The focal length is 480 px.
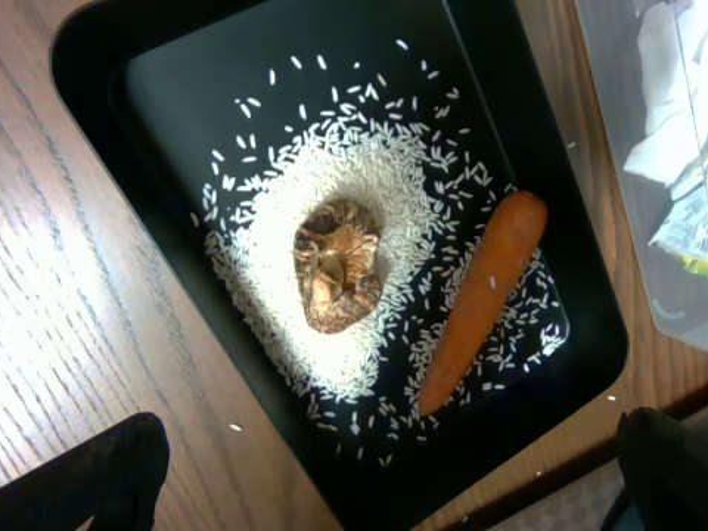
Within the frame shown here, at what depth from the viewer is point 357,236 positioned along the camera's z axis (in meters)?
0.233

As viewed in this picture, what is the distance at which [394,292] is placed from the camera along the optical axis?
26.2cm

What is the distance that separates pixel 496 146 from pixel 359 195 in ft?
0.274

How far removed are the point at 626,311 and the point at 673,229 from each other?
0.068 m

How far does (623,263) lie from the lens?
30.1 centimetres

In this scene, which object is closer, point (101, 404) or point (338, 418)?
point (101, 404)

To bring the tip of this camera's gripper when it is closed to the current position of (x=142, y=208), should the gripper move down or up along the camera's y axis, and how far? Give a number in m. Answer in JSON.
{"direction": "up", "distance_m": 0.058}

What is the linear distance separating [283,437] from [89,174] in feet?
0.505

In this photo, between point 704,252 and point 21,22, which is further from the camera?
point 704,252

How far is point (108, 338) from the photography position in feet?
0.776

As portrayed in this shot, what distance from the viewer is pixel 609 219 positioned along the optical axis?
29.2 cm

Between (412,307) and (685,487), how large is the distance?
0.643 feet

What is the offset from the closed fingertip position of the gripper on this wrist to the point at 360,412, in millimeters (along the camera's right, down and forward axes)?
(-3, 49, 176)

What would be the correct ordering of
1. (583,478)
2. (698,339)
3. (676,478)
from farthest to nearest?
(583,478) > (698,339) > (676,478)

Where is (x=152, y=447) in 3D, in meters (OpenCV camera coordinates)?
(-0.038, 0.034, 0.094)

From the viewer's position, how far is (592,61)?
0.872ft

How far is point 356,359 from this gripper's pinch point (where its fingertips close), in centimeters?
16.9

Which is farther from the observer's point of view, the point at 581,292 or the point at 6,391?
the point at 581,292

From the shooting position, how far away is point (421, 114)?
24.8cm

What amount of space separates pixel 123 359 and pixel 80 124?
111mm

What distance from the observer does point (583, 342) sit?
0.954 feet

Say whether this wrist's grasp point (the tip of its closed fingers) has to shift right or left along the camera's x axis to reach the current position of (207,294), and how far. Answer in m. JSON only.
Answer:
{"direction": "left", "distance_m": 0.077}

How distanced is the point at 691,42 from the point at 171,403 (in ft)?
1.003

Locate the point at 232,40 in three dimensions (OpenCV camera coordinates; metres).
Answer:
(-0.055, -0.102, 0.222)

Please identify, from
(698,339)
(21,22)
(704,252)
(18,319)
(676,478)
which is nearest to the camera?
(676,478)

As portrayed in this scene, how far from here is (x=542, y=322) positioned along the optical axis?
29.1 cm

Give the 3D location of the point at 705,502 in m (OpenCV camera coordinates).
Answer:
(0.053, 0.036, 0.067)
